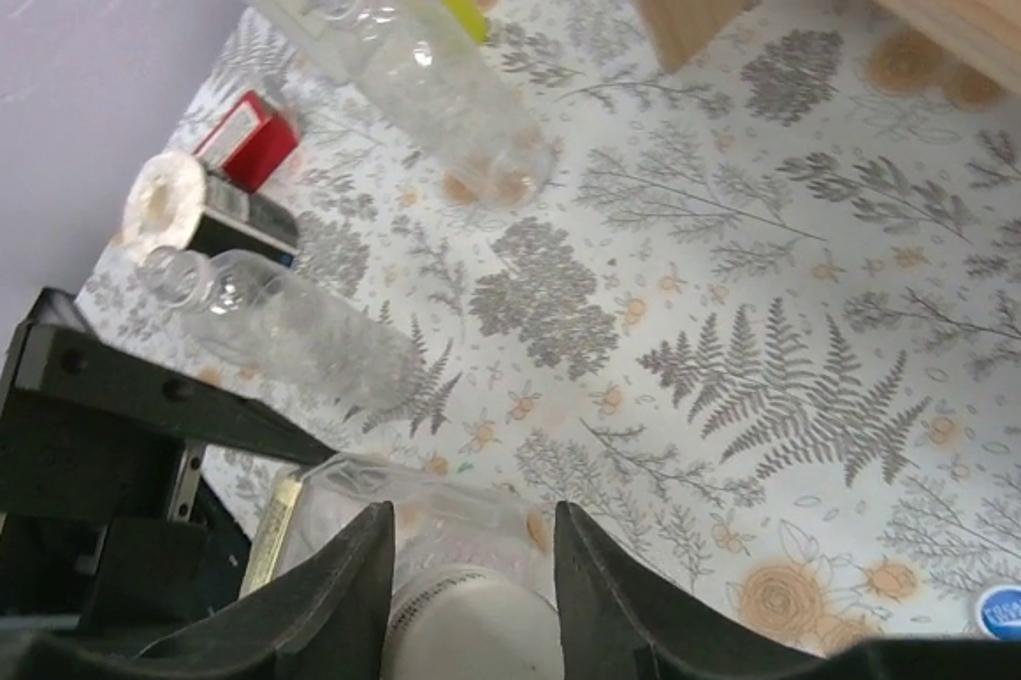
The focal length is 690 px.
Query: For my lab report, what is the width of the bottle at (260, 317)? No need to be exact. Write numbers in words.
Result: Fifty-eight millimetres
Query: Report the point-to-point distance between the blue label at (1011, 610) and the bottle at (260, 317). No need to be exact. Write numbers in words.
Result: Three hundred ninety-eight millimetres
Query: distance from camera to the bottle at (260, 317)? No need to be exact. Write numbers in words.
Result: Three hundred eighty millimetres
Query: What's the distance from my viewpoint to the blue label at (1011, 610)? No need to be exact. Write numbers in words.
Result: Three hundred thirteen millimetres
